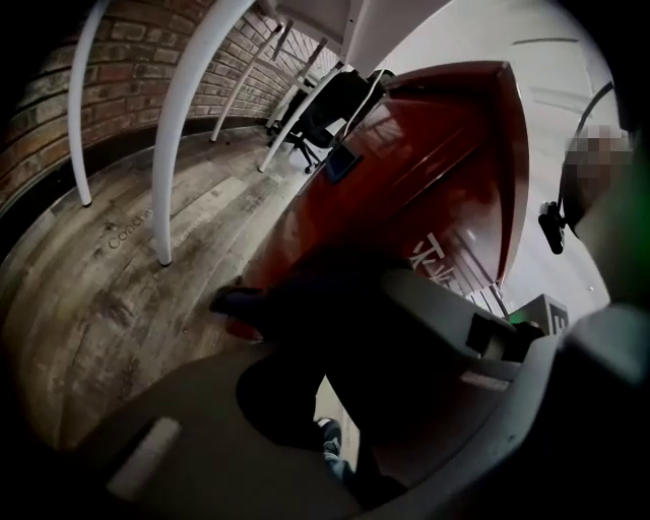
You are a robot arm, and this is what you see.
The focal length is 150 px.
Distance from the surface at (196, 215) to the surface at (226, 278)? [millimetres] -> 244
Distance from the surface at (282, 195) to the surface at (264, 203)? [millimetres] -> 179
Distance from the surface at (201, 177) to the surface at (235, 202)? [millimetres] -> 190
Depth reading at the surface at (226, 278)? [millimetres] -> 391
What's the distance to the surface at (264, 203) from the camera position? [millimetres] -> 672
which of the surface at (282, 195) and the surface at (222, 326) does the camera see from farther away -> surface at (282, 195)
